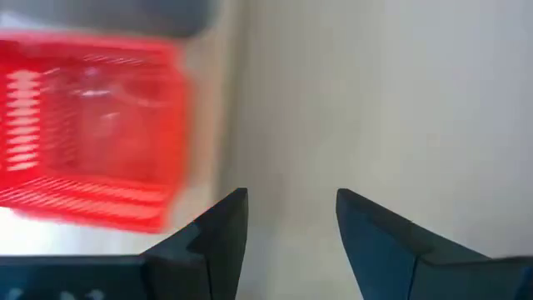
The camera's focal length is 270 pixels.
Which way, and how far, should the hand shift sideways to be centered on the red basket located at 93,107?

16.3 cm left

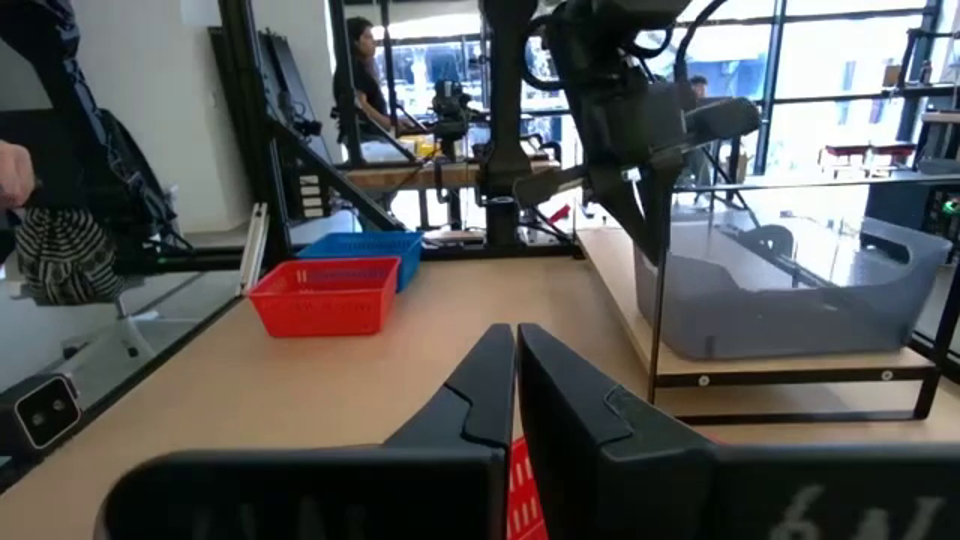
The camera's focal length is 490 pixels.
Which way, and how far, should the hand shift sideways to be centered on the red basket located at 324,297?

17.6 cm left

